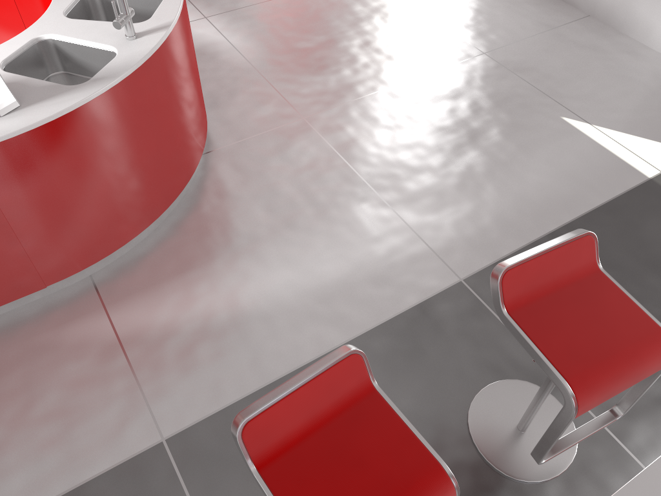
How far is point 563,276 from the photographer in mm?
1793

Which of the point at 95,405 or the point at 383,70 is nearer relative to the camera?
the point at 95,405

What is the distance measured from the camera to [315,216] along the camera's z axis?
302 centimetres

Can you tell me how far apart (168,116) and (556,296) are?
6.17 feet

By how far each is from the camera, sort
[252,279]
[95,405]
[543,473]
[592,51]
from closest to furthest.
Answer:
[543,473] → [95,405] → [252,279] → [592,51]

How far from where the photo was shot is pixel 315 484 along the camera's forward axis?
138cm

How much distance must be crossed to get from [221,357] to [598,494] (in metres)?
1.55

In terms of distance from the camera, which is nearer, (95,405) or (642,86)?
(95,405)

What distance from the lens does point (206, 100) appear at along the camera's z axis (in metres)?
3.69

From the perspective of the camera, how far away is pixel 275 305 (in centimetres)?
263

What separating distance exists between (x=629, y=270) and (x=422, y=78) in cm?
186

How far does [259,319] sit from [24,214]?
3.44 feet

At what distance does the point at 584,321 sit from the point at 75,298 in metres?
2.15

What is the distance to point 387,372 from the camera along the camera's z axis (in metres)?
2.41

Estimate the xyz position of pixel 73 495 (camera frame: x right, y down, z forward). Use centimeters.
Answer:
(-93, 89, 207)

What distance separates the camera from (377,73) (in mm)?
3922

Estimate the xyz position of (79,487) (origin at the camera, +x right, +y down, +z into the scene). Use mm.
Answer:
(-917, 874, 2087)

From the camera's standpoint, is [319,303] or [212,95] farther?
[212,95]

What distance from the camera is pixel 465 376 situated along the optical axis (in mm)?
2405

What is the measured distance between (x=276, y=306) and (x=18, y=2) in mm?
2301

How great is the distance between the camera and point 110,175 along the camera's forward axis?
247cm

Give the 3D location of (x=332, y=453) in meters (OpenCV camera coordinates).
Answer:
(0.01, 0.51, 1.43)

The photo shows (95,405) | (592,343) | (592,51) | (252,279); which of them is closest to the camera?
(592,343)
